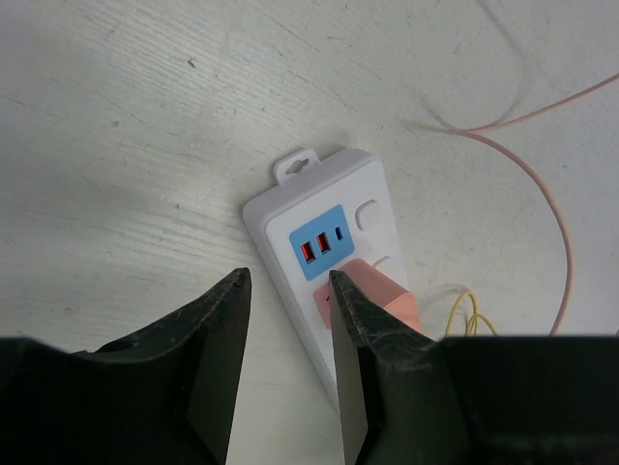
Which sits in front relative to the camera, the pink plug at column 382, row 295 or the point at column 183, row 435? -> The point at column 183, row 435
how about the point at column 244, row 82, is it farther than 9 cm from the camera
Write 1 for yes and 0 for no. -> 1
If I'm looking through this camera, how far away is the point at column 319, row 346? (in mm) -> Around 237 mm
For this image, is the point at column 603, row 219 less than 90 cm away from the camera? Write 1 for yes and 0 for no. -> 1
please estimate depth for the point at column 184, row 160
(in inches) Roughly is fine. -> Around 7 in
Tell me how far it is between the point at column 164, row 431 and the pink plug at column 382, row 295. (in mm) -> Around 141 mm
